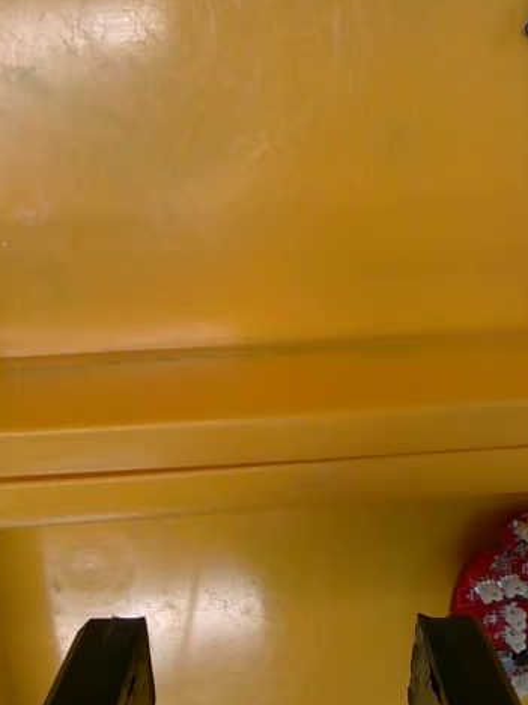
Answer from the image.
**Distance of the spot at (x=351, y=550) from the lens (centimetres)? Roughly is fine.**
26 centimetres.

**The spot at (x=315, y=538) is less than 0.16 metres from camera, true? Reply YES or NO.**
NO

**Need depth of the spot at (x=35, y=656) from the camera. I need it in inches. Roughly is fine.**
11 inches.

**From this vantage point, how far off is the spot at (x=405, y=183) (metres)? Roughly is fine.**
Looks like 0.22 metres.

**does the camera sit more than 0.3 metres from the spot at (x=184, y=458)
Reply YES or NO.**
NO

